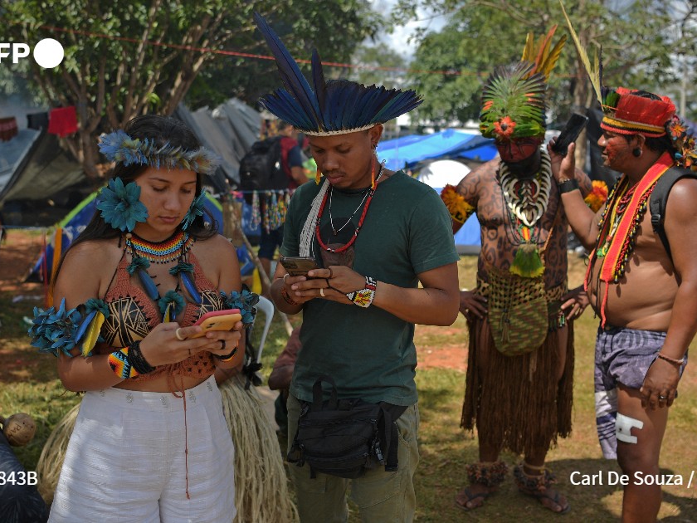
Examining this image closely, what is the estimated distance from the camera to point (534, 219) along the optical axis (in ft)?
12.7

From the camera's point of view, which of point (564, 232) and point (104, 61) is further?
point (104, 61)

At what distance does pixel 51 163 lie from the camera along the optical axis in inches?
578

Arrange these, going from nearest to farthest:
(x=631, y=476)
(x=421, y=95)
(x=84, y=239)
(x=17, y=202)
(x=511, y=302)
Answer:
(x=84, y=239), (x=421, y=95), (x=631, y=476), (x=511, y=302), (x=17, y=202)

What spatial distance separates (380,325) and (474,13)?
13713 mm

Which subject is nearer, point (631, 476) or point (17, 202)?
point (631, 476)

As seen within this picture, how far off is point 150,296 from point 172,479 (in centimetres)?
55

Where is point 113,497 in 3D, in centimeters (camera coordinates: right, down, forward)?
(-68, 69, 211)

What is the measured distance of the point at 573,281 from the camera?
36.8 feet

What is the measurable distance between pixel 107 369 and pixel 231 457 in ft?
1.89

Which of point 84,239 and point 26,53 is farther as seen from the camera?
point 26,53

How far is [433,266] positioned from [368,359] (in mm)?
383

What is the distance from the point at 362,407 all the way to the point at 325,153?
85 cm

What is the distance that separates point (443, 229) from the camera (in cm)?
240

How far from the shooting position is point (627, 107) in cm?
331

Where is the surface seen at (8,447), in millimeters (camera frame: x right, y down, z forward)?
(-1436, 784, 3068)

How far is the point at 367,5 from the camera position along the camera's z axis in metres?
17.0

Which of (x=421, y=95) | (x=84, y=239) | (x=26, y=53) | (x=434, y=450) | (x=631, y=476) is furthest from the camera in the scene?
(x=26, y=53)

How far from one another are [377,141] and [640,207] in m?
1.43

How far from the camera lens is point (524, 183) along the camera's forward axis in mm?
3918

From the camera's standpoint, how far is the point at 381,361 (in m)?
2.44

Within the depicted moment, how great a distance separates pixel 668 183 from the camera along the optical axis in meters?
3.16

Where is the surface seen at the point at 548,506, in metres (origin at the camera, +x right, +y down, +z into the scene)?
(1.14, 1.40, 4.14)
